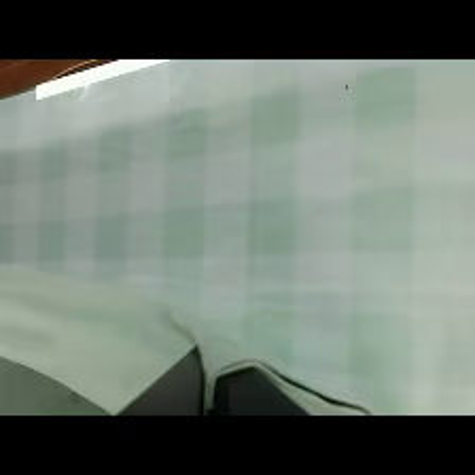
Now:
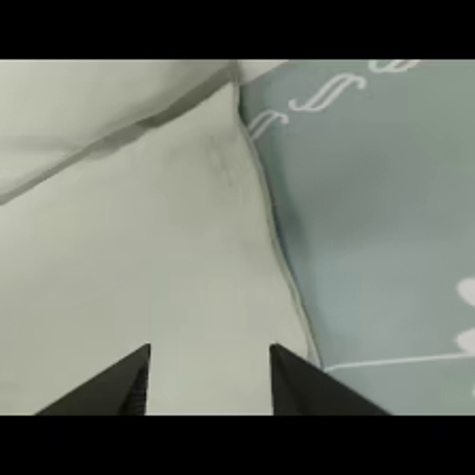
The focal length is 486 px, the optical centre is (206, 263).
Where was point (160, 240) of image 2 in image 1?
out of view
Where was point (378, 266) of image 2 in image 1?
out of view
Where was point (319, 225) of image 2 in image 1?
out of view
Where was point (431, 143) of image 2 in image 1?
out of view
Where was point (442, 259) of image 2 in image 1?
out of view
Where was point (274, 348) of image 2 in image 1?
on the gripper
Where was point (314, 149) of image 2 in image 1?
out of view
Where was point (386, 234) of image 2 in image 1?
out of view
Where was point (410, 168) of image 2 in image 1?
out of view
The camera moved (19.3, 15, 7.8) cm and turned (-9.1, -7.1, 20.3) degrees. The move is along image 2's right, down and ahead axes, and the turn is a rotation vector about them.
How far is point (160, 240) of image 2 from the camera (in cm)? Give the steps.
Match in image 1: out of view, so can't triangulate
Depth ≈ 28.6 cm
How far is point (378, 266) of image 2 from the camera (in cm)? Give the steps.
Match in image 1: out of view, so can't triangulate
Depth ≈ 21.7 cm
